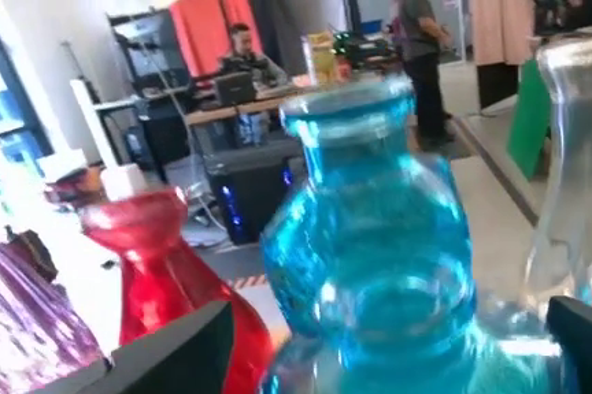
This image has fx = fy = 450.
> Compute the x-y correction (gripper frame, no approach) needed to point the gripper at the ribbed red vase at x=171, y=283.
8.1 cm to the left, then 2.2 cm down
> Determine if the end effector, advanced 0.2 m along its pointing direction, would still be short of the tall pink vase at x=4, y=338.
no
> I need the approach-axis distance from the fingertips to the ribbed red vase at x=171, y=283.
~6.1 cm
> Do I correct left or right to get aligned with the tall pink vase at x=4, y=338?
left
